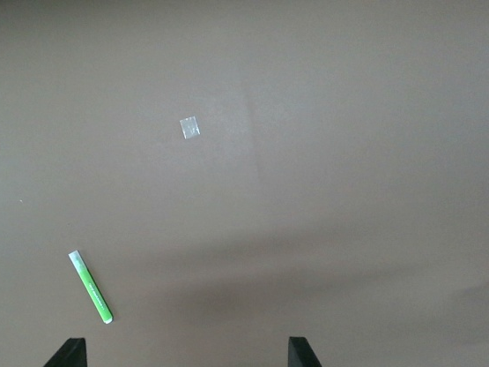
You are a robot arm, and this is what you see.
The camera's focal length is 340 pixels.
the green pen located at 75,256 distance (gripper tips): 45 cm.
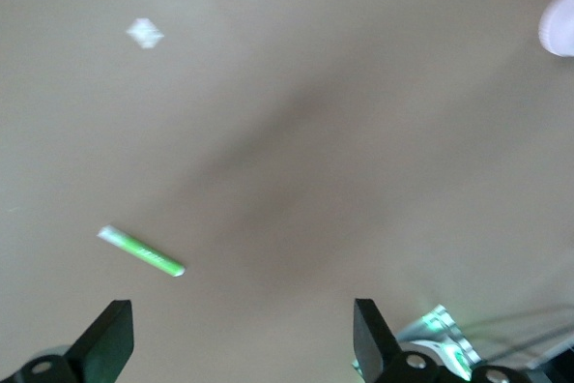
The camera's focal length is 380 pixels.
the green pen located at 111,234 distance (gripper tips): 43 cm.
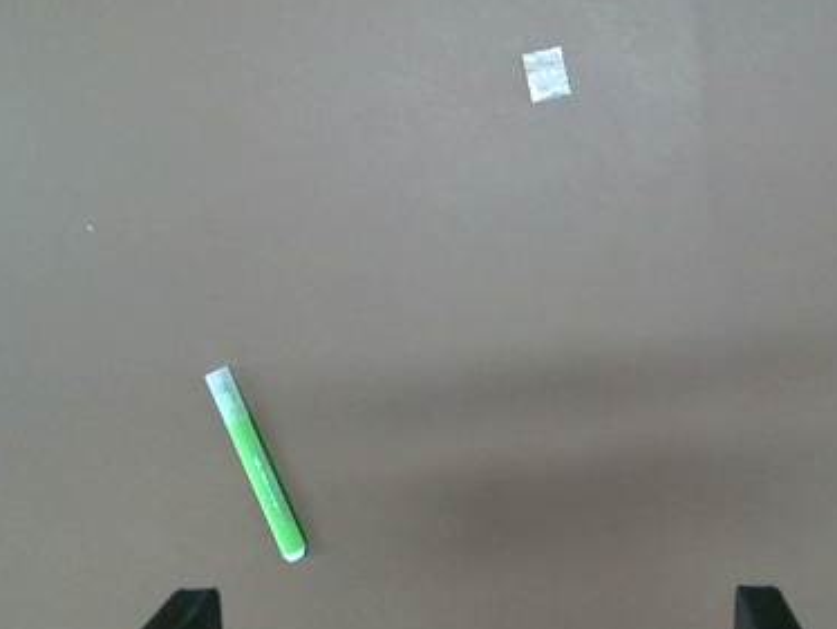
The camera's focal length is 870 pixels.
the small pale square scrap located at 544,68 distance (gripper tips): 41 cm.
